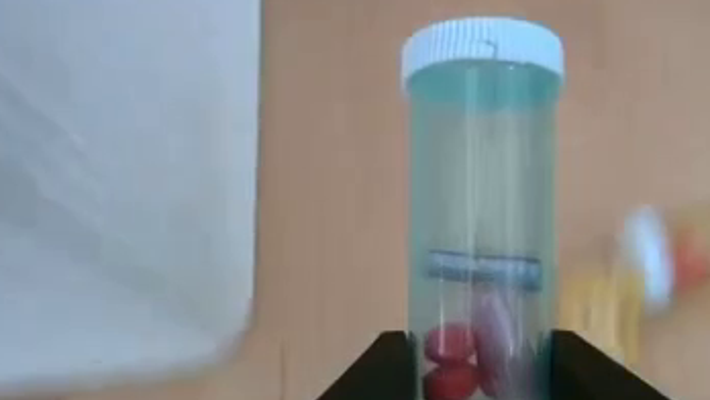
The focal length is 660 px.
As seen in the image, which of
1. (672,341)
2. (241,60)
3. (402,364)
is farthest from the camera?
(241,60)

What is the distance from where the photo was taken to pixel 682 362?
197 millimetres

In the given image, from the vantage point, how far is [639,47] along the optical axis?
10.15 inches

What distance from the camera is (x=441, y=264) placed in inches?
3.75

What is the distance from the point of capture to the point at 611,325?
20.7cm

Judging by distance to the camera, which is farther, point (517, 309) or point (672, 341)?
point (672, 341)

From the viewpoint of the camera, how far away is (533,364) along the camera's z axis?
0.299 feet

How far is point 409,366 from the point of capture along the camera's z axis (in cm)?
9.1

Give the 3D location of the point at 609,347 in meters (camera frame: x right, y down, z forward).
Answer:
(0.081, 0.047, 0.203)

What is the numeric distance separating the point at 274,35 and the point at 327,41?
25 mm

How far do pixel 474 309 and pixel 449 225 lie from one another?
13mm

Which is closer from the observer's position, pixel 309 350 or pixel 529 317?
pixel 529 317

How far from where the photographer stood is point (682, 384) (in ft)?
0.635

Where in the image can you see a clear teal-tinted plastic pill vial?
(482, 241)

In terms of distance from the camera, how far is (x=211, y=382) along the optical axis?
225 mm

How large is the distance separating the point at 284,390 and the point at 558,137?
0.447ft

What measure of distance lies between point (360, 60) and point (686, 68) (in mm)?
130

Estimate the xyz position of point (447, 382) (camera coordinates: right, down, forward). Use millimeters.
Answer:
(13, 26, 91)
